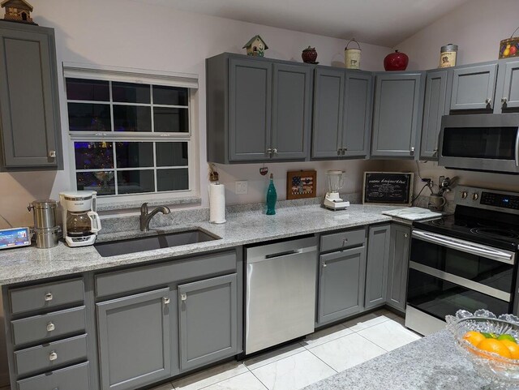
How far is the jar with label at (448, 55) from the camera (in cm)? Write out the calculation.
Edges: (448, 43), (448, 67)
Physical size ≈ 20.3 cm
Apparent size = 67 - 43 = 24 px
Focal length ≈ 380 px
Distance from the camera = focal length · physical size / apparent size = 380 · 20.3 / 24 = 321.4 cm
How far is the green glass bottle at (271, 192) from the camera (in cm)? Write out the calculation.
Edges: (272, 173), (270, 215)
Physical size ≈ 36.2 cm
Apparent size = √((272 - 270)² + (215 - 173)²) = 42 px
Distance from the camera = focal length · physical size / apparent size = 380 · 36.2 / 42 = 327.5 cm
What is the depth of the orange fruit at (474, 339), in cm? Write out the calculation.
Edges: (467, 332), (479, 344)
Physical size ≈ 4.8 cm
Apparent size = √((479 - 467)² + (344 - 332)²) = 17 px
Distance from the camera = focal length · physical size / apparent size = 380 · 4.8 / 17 = 107.3 cm
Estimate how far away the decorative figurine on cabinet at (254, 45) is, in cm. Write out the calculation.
Edges: (247, 54), (264, 41)
Physical size ≈ 16.9 cm
Apparent size = √((264 - 247)² + (54 - 41)²) = 21 px
Distance from the camera = focal length · physical size / apparent size = 380 · 16.9 / 21 = 305.8 cm
